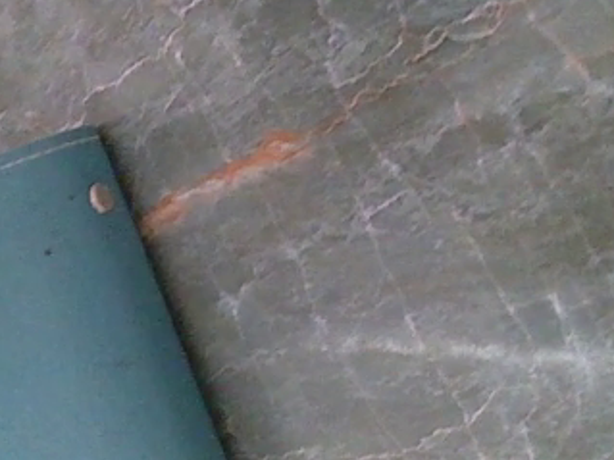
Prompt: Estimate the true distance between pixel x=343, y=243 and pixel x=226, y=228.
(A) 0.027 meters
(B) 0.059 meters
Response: A

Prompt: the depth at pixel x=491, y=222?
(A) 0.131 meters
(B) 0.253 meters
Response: A

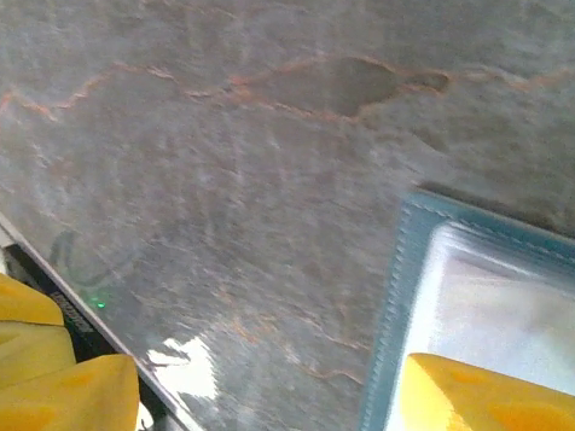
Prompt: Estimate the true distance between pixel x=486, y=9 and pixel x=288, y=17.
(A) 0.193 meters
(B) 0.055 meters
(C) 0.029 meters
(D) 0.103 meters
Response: B

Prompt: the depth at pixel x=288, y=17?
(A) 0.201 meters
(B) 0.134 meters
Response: B

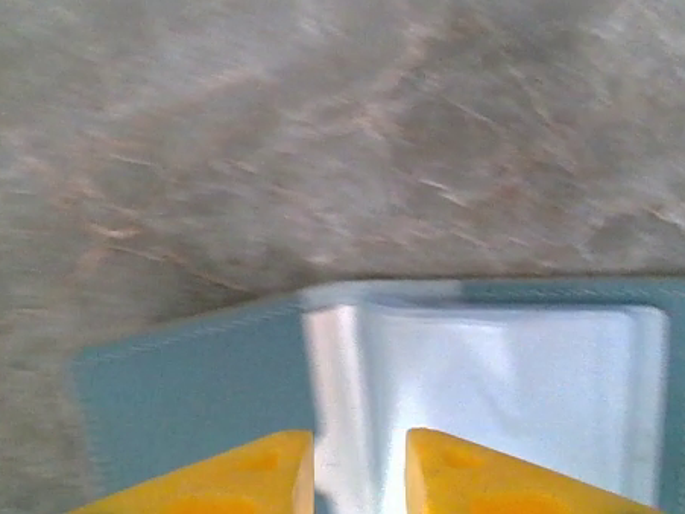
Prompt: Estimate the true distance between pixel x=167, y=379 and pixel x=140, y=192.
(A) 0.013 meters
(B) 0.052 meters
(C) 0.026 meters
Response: B

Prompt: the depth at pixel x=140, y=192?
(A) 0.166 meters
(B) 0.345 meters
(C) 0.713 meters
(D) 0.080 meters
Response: A

